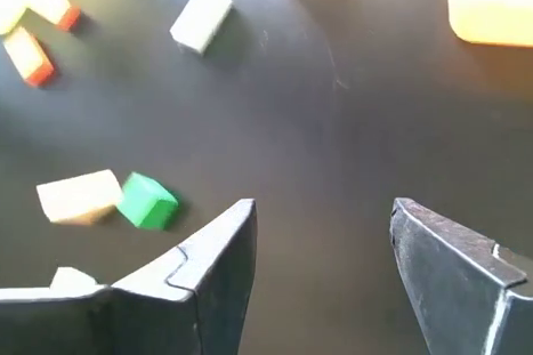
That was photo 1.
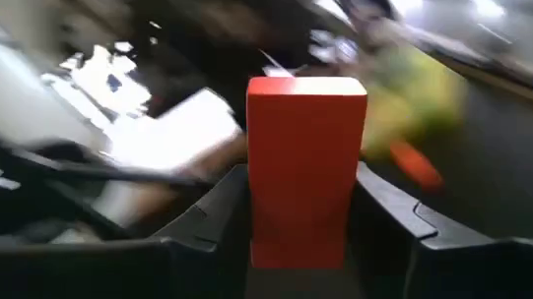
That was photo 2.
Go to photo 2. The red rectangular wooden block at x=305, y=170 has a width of 3 cm.
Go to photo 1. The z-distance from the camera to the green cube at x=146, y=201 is 30 cm.
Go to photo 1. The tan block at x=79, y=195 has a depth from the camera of 33 cm.
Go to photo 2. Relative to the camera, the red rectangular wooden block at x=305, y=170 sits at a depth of 9 cm.
